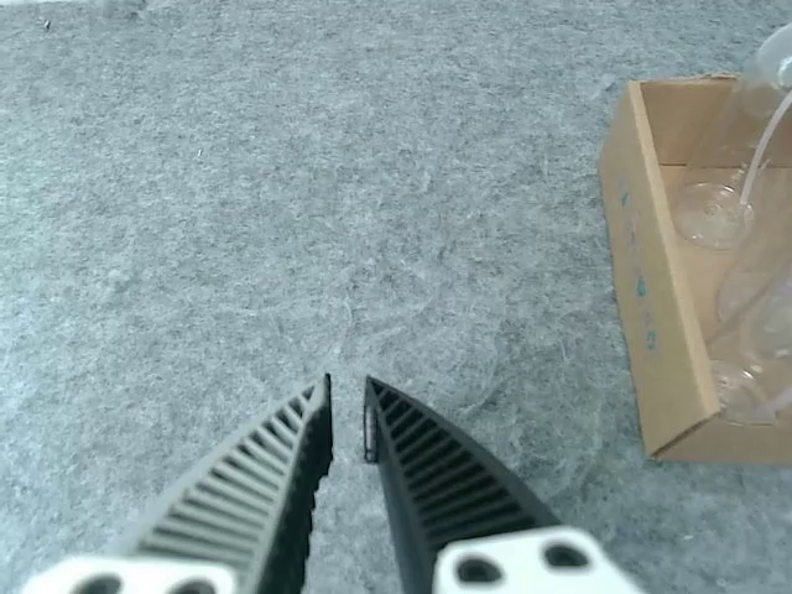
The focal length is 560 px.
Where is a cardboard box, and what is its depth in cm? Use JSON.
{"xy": [666, 279], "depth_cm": 18.1}
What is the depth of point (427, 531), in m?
0.084
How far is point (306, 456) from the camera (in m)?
0.105
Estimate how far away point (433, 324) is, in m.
0.226
